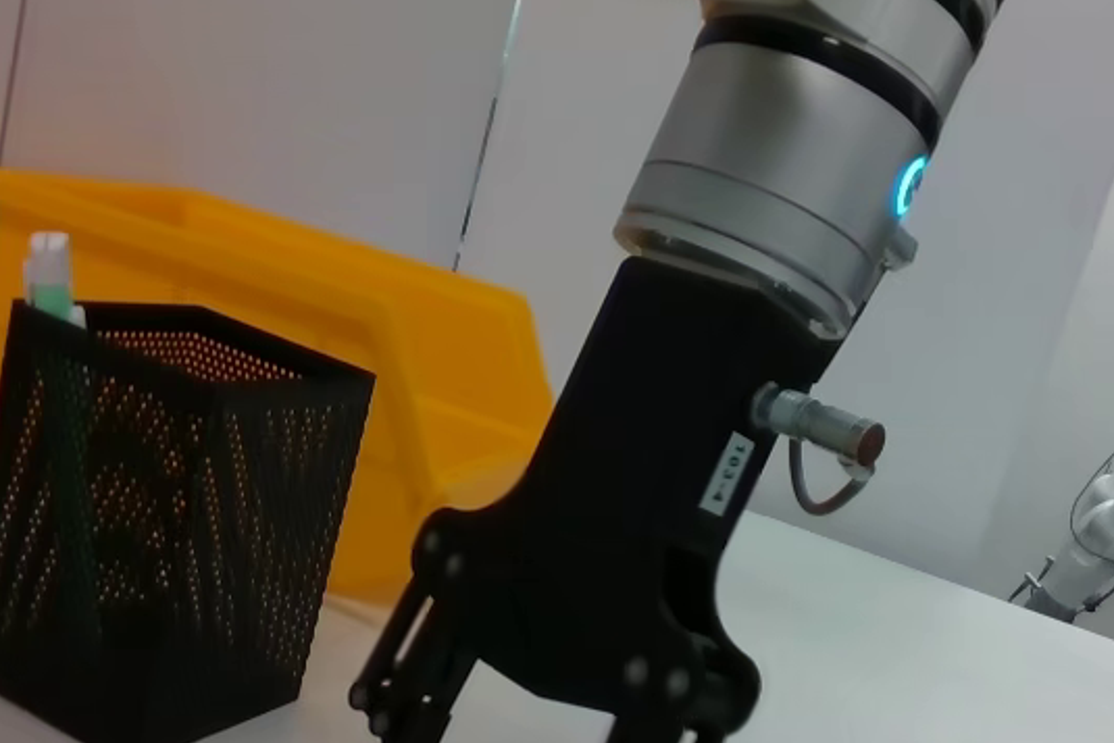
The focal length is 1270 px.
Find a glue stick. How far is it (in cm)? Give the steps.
Location: (51, 265)
Edges: (45, 233), (51, 312)
Span in the image = √((51 - 45)² + (312 - 233)²) = 79 px
Actual span ≈ 2.1 cm
Distance = focal length × actual span / span in the image = 1270 × 2.1 / 79 = 33.8 cm
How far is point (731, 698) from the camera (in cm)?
26.6
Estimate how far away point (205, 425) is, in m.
0.322
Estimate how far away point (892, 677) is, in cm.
59.2
